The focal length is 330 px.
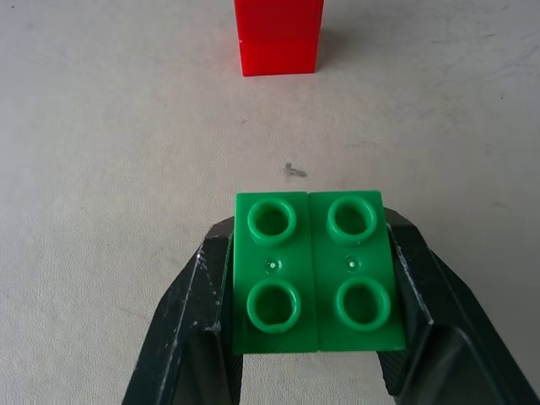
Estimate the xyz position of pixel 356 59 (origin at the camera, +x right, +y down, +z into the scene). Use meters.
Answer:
(0.039, -0.065, 0.149)

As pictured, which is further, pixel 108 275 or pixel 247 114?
pixel 247 114

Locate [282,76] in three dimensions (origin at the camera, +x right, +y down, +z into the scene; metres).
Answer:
(0.005, -0.057, 0.147)

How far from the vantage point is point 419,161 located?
0.128 metres

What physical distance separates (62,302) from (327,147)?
4.39 inches

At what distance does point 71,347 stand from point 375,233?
103mm

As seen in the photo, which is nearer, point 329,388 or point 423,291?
point 423,291

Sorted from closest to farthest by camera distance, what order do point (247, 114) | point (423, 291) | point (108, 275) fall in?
point (423, 291) < point (108, 275) < point (247, 114)

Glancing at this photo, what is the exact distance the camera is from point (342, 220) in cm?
7.4

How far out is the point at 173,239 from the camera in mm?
120

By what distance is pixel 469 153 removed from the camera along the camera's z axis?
129mm

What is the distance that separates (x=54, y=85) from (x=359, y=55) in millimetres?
139

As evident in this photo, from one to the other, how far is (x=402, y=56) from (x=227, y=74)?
8.0cm

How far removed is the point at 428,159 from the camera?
0.129 m

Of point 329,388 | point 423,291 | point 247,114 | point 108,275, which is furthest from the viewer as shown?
point 247,114

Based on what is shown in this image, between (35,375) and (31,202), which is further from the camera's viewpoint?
(31,202)

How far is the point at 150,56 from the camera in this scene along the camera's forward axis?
0.154 meters

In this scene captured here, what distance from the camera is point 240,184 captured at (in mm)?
128

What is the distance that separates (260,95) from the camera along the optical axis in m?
0.144

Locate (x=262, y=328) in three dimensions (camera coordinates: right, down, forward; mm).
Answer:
(-1, 24, 63)

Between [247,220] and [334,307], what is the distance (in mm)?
26

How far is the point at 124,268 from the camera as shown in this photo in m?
0.116

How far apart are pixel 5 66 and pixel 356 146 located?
0.546ft
